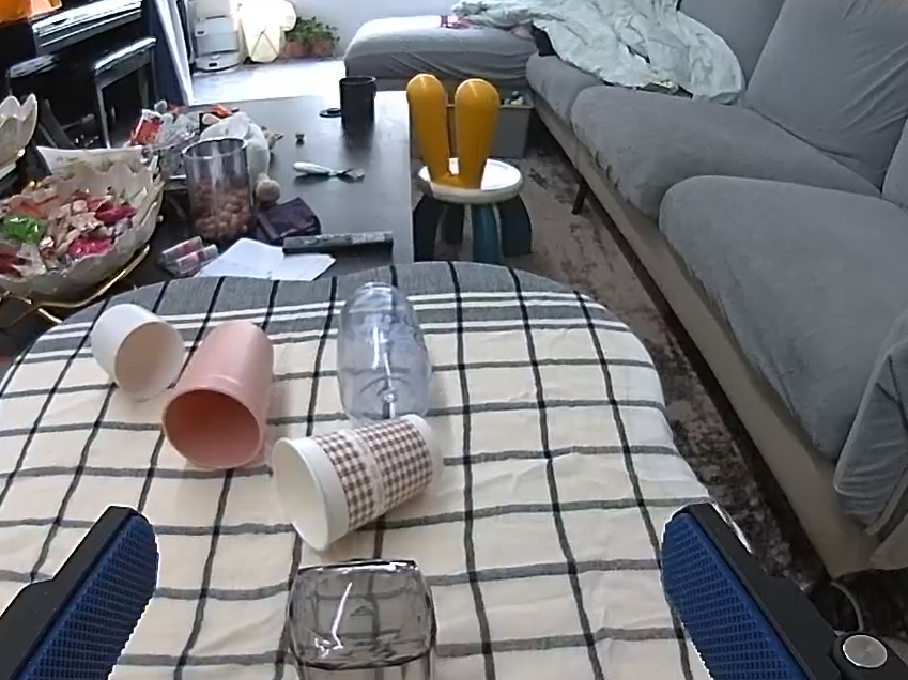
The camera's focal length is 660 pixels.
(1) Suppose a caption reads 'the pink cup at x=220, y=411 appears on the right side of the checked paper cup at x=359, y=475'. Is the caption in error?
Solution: Yes
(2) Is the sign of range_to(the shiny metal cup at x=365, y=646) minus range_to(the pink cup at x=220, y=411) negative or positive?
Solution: Negative
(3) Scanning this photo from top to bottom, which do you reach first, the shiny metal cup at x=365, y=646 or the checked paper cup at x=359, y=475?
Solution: The checked paper cup
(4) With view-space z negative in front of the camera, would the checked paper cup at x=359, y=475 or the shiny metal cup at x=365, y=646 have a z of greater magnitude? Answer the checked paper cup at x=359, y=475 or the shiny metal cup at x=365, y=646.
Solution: The checked paper cup
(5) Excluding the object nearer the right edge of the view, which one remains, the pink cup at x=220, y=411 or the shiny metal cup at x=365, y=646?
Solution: The pink cup
